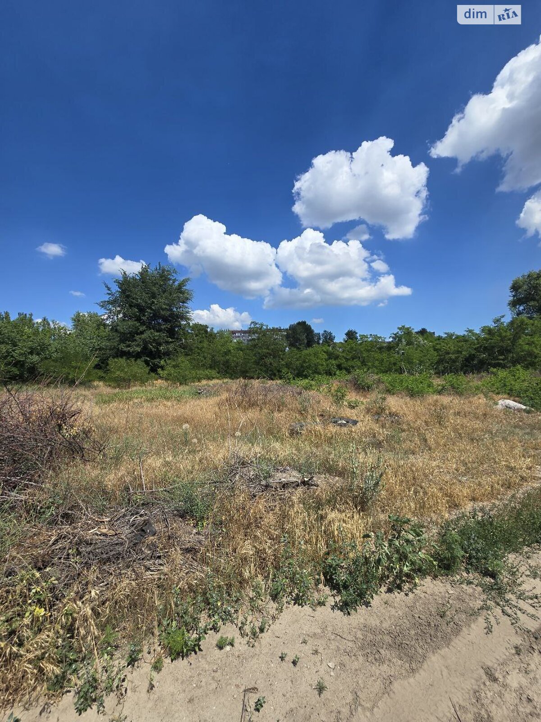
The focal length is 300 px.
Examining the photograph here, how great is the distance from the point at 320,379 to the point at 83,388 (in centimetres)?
1291

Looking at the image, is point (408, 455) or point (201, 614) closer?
point (201, 614)

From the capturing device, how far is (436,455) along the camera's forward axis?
5.54m

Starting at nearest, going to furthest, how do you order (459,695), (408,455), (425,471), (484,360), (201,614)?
(459,695)
(201,614)
(425,471)
(408,455)
(484,360)

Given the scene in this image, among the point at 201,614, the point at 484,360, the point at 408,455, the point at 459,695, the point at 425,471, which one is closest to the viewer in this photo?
the point at 459,695

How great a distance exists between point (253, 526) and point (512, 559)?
2.52 metres

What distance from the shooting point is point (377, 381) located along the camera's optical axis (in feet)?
46.8

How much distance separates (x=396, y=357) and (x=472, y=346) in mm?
4892

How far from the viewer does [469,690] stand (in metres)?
1.76

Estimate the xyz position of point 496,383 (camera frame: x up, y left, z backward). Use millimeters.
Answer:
(-988, -10015, -13070)

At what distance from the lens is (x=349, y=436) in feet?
22.0

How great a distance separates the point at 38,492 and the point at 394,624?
3.47m

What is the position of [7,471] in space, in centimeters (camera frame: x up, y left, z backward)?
(-126, 300, -337)

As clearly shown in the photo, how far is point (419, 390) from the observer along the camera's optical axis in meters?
11.8

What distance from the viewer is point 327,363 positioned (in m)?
19.7

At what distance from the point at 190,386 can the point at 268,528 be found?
14655mm

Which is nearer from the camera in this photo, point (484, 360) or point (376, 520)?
point (376, 520)

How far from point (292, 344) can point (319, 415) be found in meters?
45.7

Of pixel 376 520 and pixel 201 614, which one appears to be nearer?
pixel 201 614

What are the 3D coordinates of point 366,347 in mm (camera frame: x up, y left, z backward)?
(910, -6585, -20188)

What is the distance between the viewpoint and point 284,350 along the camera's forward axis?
826 inches

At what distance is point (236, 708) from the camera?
67.5 inches

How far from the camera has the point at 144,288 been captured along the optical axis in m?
24.9
